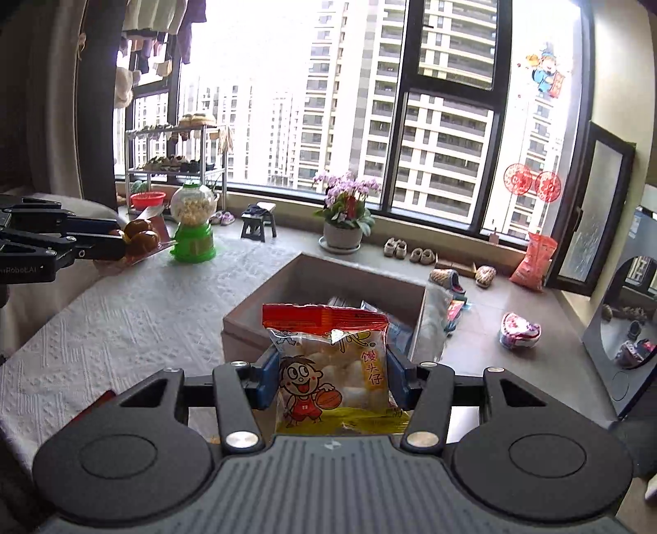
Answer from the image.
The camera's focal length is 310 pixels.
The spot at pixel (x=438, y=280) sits 1.69 m from the camera.
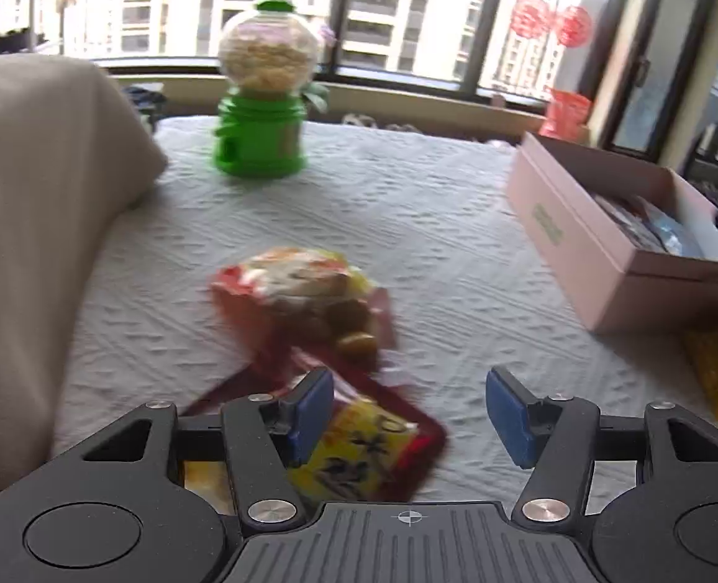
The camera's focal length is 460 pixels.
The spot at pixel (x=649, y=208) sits 0.37 m from the camera.
